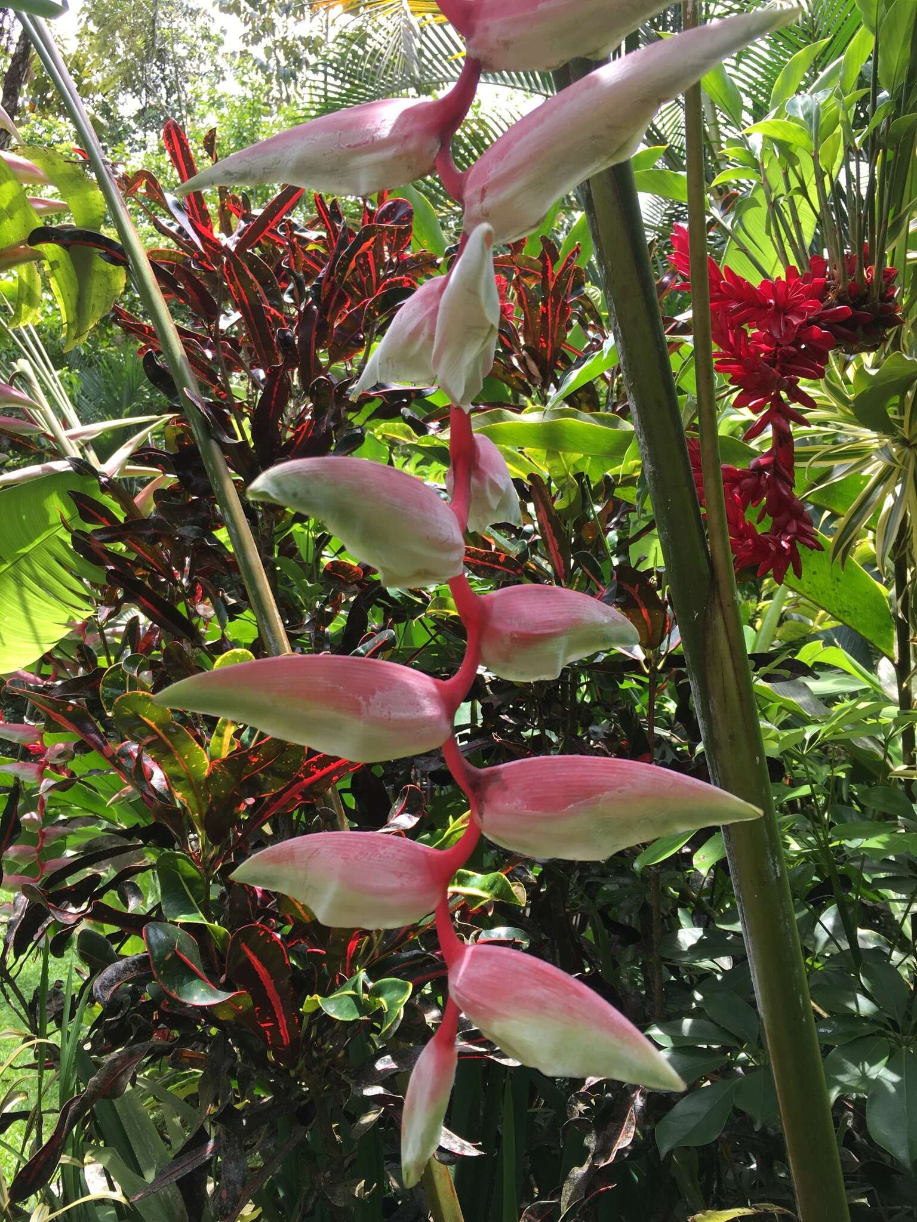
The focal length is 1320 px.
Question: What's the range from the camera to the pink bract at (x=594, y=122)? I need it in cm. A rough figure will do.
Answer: 50

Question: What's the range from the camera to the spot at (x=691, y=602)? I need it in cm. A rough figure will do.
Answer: 70

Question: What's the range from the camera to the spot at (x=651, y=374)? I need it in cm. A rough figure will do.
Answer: 68

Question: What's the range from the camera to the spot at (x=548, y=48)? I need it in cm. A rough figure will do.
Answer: 52

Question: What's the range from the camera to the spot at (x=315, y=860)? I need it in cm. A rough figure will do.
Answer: 53

